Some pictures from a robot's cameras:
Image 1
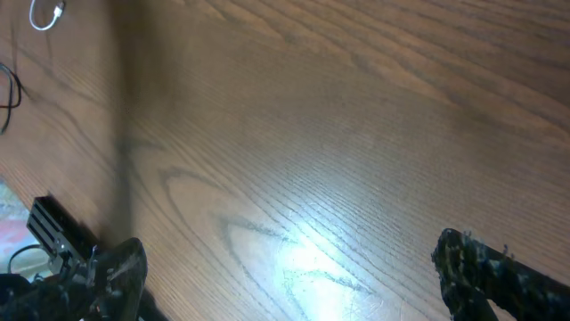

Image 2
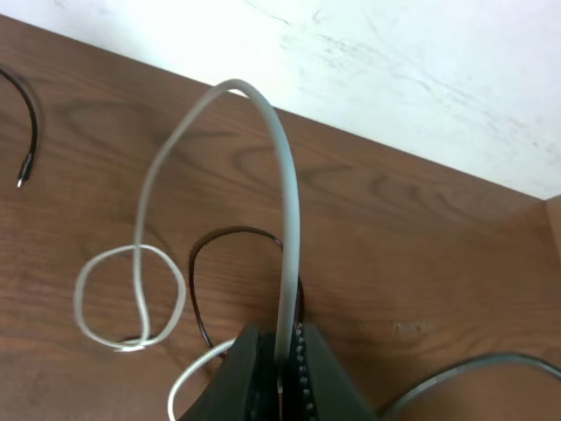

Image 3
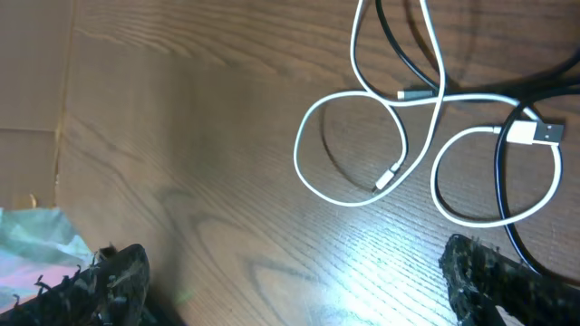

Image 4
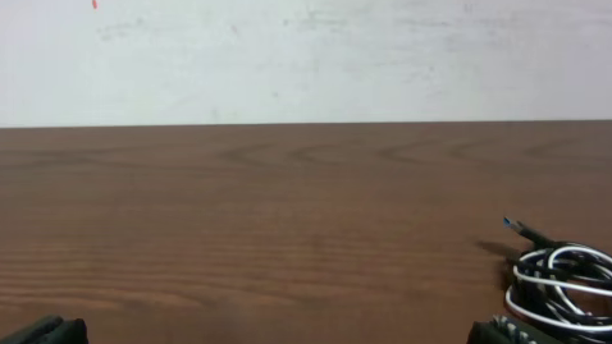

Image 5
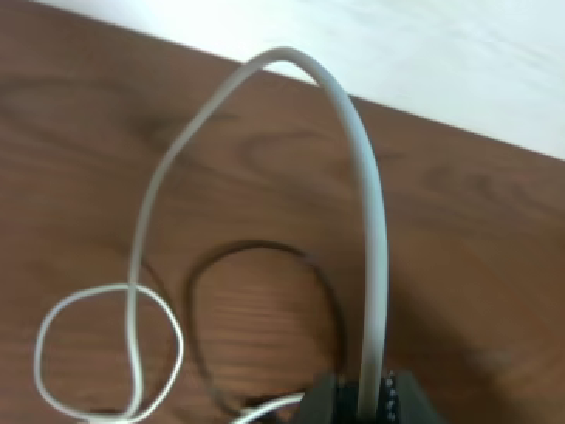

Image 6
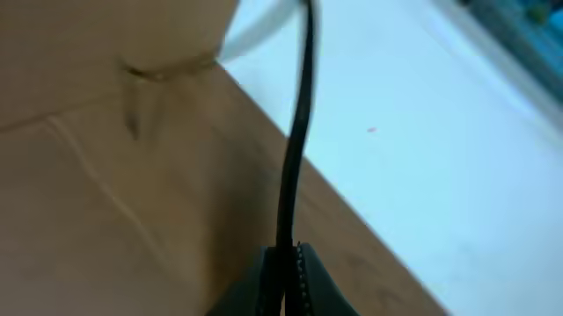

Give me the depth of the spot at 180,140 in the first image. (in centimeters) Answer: Approx. 37.5 centimetres
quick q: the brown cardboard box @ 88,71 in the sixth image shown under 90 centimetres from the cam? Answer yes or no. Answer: Yes
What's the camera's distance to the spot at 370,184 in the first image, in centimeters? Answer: Approx. 27.1 centimetres
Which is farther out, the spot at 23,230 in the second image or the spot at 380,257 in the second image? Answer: The spot at 380,257 in the second image
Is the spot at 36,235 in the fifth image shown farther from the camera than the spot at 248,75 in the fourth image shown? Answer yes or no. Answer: No
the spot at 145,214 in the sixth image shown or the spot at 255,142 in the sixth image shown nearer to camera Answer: The spot at 145,214 in the sixth image shown
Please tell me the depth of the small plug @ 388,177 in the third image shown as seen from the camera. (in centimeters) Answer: Approx. 23.9 centimetres
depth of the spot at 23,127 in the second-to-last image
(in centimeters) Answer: Approx. 42.8 centimetres
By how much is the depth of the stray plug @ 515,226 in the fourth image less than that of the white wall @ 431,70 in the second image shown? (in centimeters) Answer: 11.7 centimetres
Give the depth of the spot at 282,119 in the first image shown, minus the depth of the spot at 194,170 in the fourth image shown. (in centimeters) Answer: -17.9 centimetres
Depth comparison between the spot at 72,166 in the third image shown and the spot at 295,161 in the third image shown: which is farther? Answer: The spot at 72,166 in the third image shown
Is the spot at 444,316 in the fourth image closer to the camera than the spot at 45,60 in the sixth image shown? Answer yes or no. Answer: Yes
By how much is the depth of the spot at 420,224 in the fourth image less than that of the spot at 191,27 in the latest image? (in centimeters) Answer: 9.3 centimetres
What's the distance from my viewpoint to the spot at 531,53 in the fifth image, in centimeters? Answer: Approx. 52.8 centimetres
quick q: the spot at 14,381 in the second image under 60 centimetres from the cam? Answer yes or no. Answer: Yes
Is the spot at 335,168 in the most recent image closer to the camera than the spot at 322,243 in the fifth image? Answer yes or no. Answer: No
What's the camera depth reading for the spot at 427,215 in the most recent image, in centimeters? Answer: Approx. 53.8 centimetres
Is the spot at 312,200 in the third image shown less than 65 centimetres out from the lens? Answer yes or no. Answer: Yes
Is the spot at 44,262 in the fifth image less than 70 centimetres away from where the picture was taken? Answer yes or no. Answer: Yes
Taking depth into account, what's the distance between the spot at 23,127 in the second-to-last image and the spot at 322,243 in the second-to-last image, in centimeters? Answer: Approx. 26.9 centimetres
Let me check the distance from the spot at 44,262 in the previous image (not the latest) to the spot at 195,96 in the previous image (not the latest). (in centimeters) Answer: Approx. 20.3 centimetres
